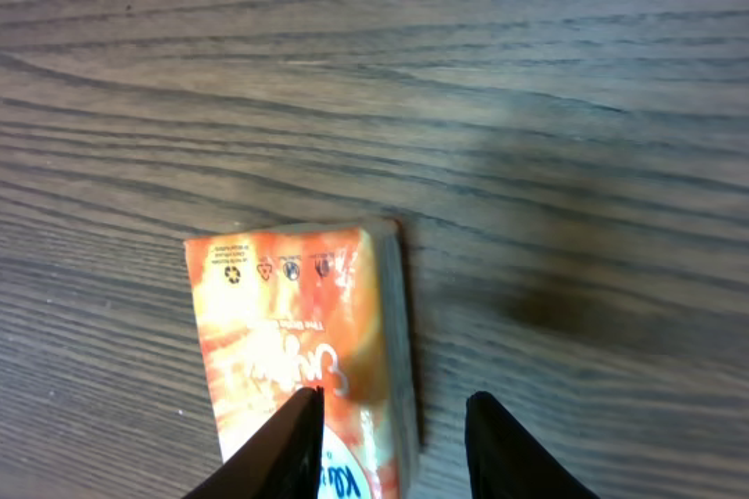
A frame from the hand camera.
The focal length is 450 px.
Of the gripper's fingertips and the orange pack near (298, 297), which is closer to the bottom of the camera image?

The gripper's fingertips are closer to the bottom edge than the orange pack near (298, 297).

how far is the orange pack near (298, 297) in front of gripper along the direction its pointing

Around 1.9 centimeters to go.

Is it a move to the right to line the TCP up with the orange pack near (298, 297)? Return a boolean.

false

